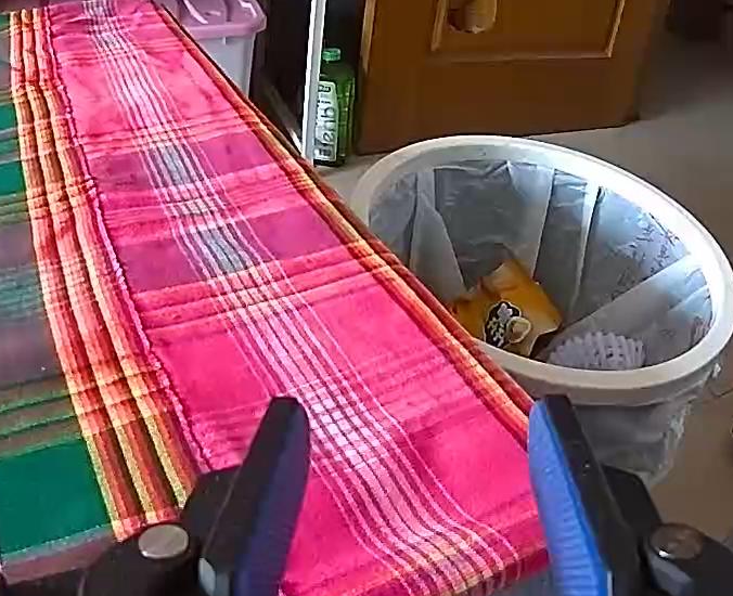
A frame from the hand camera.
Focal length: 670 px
Locate a white trash bin with one point.
<720, 293>
Distance from the spot at <707, 44> to the spot at <293, 273>?
112.5 inches.
